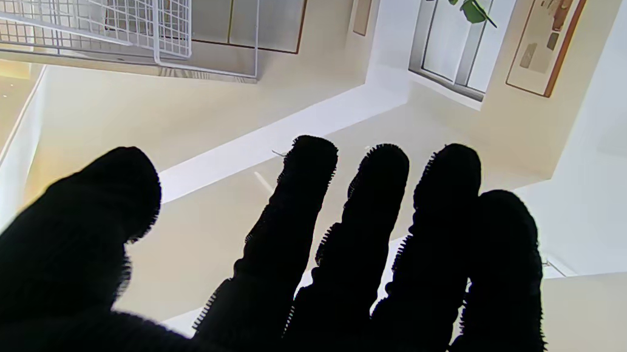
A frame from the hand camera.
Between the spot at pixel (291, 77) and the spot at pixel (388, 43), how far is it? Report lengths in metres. 0.150 metres
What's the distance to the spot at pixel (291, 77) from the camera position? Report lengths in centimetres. 51.5 centimetres
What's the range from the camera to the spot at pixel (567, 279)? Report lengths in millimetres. 493 millimetres
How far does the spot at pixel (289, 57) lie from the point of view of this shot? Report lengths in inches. 20.2 inches
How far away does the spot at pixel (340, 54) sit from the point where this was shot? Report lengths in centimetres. 50.4 centimetres
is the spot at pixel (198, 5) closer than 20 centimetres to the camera no
